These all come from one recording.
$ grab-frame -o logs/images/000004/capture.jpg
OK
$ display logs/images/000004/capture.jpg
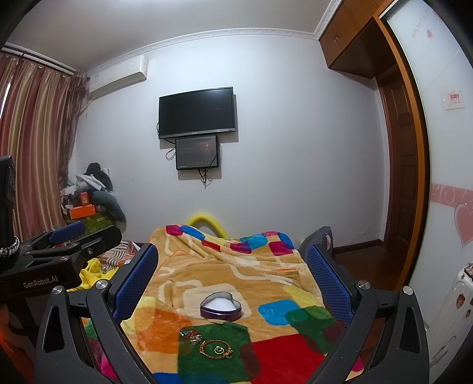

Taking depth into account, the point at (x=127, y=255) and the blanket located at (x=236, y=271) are 85 cm apart.
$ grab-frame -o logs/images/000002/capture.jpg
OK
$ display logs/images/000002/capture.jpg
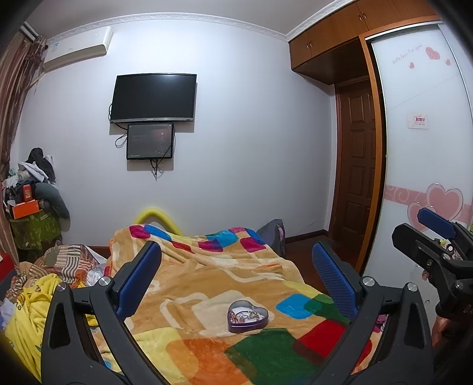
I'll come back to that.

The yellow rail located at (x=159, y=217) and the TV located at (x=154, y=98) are 100 cm apart.
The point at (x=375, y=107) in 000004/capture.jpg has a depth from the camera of 142 cm.
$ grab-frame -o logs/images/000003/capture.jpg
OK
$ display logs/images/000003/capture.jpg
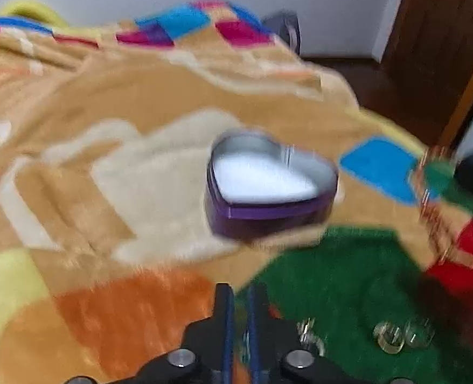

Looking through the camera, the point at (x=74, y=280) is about 16 cm away.
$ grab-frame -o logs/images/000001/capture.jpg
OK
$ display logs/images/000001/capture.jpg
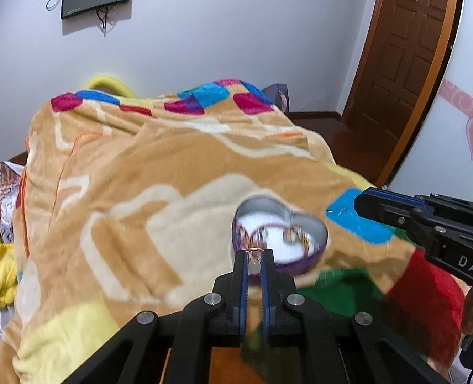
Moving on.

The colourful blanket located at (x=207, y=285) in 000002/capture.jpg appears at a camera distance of 48 cm.
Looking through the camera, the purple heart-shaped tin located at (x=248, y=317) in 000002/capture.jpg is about 36 cm away.
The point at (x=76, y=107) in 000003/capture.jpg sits 30 cm from the camera.
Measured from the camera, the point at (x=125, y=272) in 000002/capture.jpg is 8 cm away.
